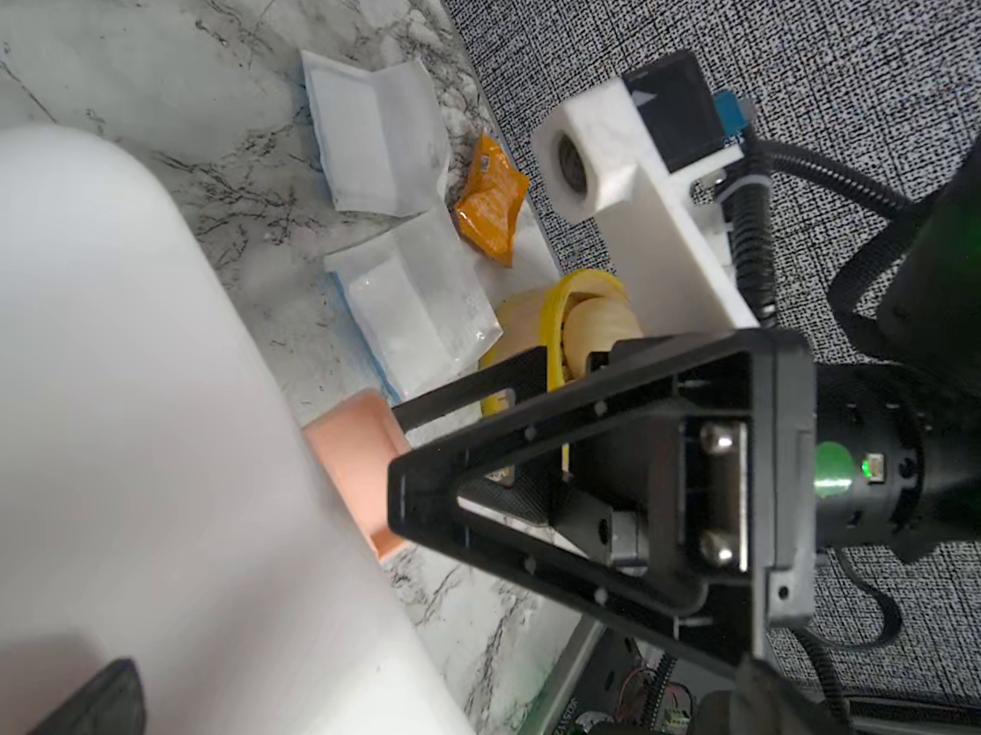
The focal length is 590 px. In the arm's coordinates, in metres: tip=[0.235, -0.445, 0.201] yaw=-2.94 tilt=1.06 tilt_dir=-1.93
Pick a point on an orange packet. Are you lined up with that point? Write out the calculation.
Orange packet: at (489, 207)
Going straight down, the gripper lands at: (84, 636)
Offset right in the image ≈ 0.219 m
Offset up in the image ≈ 0.264 m
Image right, in the arm's axes = (cos(yaw), sin(yaw)) = (cos(-2.94), sin(-2.94)) = (-0.980, -0.200)
Image up, in the arm's axes = (-sin(yaw), cos(yaw)) = (0.200, -0.980)
Move = offset right × image right + offset up × image up = 0.219 × (-0.980, -0.200) + 0.264 × (0.200, -0.980) = (-0.162, -0.303) m
Target = tip + move = (0.235, -0.445) + (-0.162, -0.303) = (0.073, -0.748) m
Length of the move = √((-0.162)² + (-0.303)²) = 0.344 m
Lined up (within 0.02 m)? 0.344 ≥ 0.02, so no
